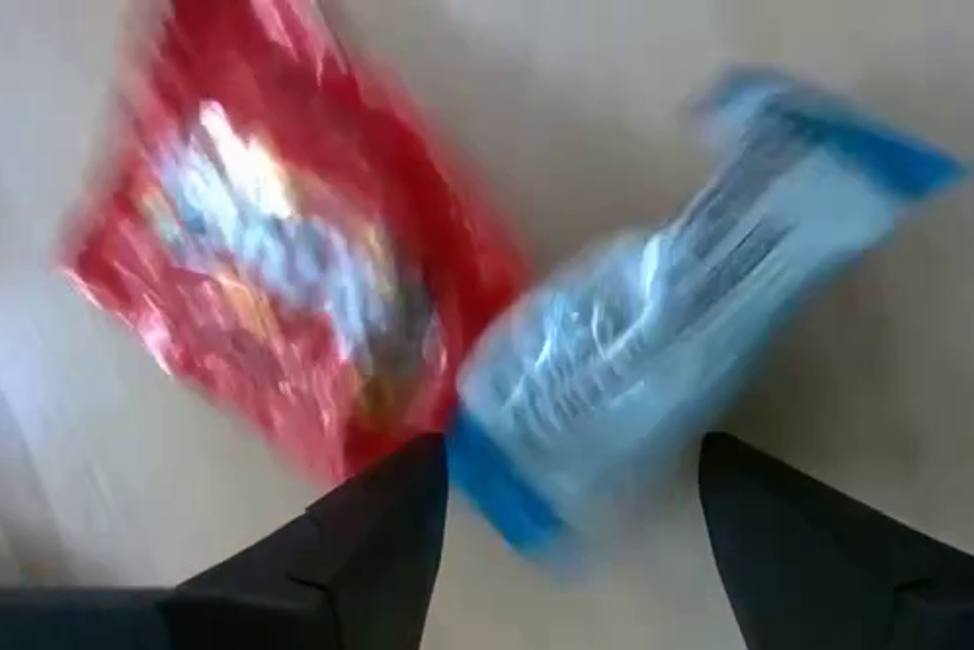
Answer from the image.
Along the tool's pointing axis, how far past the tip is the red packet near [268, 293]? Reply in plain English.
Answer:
In the pointing direction, the distance still to close between the jaws and the red packet near [268, 293] is 1.2 centimeters.
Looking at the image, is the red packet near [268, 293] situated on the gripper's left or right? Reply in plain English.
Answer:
Compared with the jaws, the red packet near [268, 293] is off to the left.
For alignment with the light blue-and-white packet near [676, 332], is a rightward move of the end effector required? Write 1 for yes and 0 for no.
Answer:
1
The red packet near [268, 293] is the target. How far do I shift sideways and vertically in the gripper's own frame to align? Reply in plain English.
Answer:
To line the gripper up with the red packet near [268, 293] in its own frame, it should move 5.5 centimeters to the left and 2.8 centimeters up.
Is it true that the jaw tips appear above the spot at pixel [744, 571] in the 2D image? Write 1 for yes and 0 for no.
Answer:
1.
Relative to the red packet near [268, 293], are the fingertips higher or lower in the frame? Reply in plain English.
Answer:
In the frame, the fingertips appear lower than the red packet near [268, 293].
